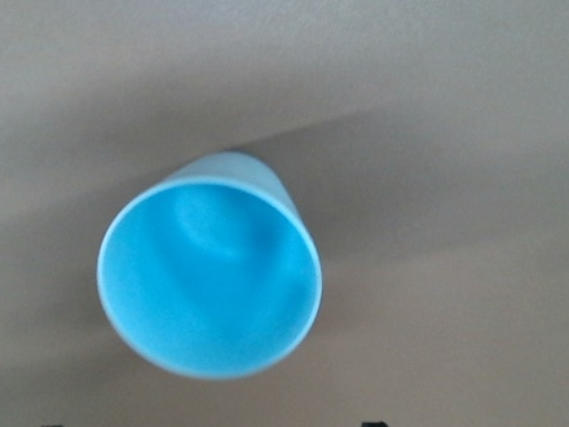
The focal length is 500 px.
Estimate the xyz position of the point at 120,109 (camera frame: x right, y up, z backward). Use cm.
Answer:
(-7.2, 4.6, -22.0)

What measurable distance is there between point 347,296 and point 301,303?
3.11 inches

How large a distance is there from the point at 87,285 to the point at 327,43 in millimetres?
165

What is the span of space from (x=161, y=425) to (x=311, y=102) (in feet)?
0.66

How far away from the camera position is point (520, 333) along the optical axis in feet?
0.86

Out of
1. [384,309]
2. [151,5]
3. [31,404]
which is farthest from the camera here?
[31,404]

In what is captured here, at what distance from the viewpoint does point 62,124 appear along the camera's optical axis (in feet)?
0.73

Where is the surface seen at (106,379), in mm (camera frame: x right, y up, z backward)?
(-101, -95, -272)

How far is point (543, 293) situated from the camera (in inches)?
9.98

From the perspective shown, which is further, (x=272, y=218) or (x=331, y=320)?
(x=331, y=320)

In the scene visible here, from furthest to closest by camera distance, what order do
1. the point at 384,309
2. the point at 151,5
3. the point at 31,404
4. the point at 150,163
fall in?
the point at 31,404
the point at 384,309
the point at 150,163
the point at 151,5

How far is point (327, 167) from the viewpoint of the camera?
230 mm

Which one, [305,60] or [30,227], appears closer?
[305,60]

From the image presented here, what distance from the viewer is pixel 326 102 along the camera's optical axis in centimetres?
22.0

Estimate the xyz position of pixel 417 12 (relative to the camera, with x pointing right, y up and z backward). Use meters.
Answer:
(0.052, 0.080, -0.209)

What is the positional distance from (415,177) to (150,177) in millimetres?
121

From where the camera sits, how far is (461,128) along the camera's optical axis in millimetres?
225

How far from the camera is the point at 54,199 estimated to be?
0.23 m

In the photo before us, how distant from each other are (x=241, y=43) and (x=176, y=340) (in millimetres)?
124

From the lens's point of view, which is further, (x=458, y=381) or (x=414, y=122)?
(x=458, y=381)

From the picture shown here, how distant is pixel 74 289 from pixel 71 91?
10.0 cm

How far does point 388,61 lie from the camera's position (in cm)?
21.5

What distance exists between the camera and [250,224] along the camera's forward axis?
0.24m
